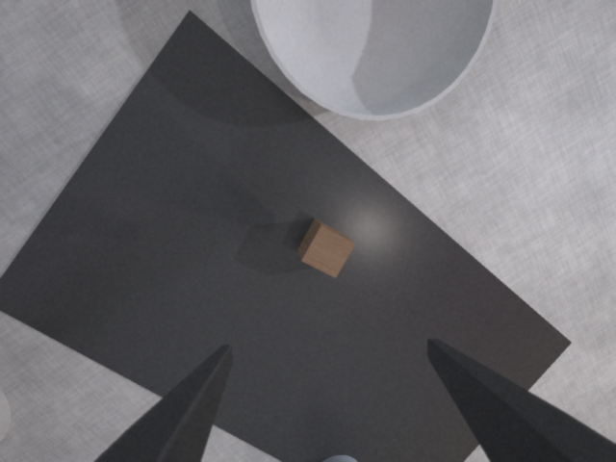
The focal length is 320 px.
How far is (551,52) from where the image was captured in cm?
25.8

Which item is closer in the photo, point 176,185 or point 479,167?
point 176,185

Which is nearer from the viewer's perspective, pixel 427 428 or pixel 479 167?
pixel 479 167

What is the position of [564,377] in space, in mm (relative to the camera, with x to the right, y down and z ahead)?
(261, 150, 329)

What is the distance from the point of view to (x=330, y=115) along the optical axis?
245mm

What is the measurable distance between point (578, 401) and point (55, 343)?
19.60 inches

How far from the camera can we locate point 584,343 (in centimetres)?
32.3

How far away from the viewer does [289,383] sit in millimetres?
285

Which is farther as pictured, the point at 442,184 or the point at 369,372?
the point at 369,372

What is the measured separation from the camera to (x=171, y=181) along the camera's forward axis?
23.8cm

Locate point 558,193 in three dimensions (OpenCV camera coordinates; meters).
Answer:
(0.221, -0.033, 0.285)

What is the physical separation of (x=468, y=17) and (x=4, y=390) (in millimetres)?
440

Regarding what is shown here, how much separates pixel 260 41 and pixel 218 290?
18.8 cm

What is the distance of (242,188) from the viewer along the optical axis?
0.246m

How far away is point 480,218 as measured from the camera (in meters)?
0.280

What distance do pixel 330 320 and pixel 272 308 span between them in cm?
5.1

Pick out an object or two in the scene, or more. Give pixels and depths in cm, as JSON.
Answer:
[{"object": "bowl", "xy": [374, 50], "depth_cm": 23.4}, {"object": "cube", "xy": [325, 248], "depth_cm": 23.4}]

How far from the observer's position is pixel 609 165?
286mm
